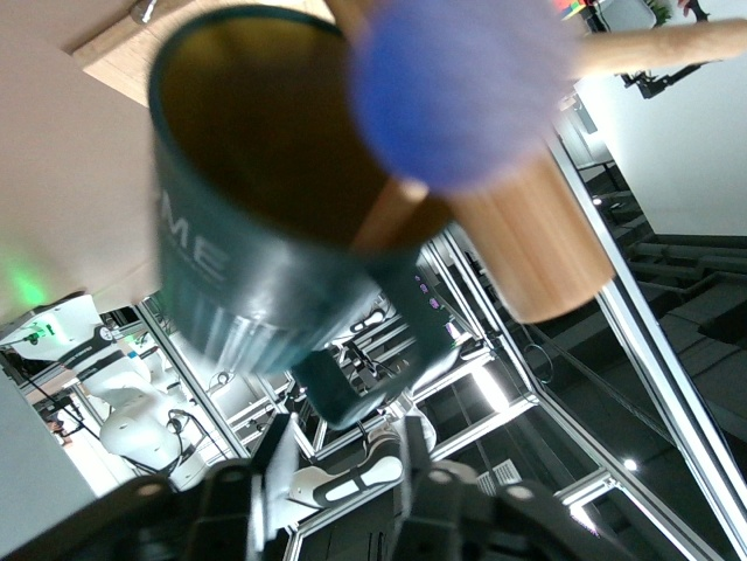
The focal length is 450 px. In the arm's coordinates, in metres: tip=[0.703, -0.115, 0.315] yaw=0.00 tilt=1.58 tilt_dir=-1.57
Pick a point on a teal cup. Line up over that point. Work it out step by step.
Teal cup: at (271, 181)
Spot straight below the gripper: (310, 402)
Gap right in the image ≈ 0.034 m (measured parallel to the ground, though from here the point appears left of the landing spot)
Gap up in the image ≈ 0.016 m
Image right, in the arm's axes = (cos(yaw), sin(yaw)) = (cos(0.00), sin(0.00)) = (1.000, 0.000)
Image up, in the arm's axes = (-sin(yaw), cos(yaw)) = (0.000, 1.000)
Move = gap right × image right + gap up × image up = 0.034 × (1.000, 0.000) + 0.016 × (0.000, 1.000) = (0.034, 0.016) m
New position = tip + move = (0.703, -0.115) + (0.034, 0.016) = (0.737, -0.099) m
Length of the move = √(0.034² + 0.016²) = 0.038 m
Lined up already (within 0.02 m)? 0.038 ≥ 0.02, so no
